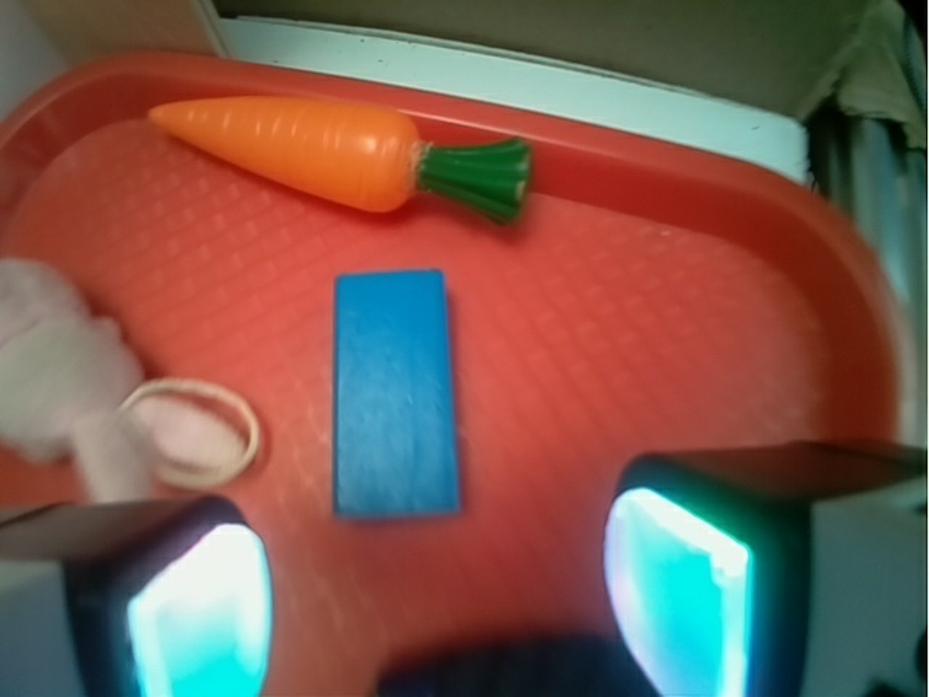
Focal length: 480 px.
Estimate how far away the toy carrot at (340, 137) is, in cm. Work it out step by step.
Real size ≈ 2.7 cm
Edge pixels: (326, 198), (348, 103)
Apparent size = √((348 - 326)² + (198 - 103)²) = 98 px
Distance = focal length × real size / apparent size = 480 × 2.7 / 98 = 13.2 cm
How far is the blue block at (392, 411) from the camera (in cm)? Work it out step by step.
Real size ≈ 6.2 cm
Edge pixels: (387, 273), (397, 515)
Apparent size = √((397 - 387)² + (515 - 273)²) = 242 px
Distance = focal length × real size / apparent size = 480 × 6.2 / 242 = 12.3 cm
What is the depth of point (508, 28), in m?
0.171
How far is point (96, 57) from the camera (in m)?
0.170
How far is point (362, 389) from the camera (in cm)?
12.0
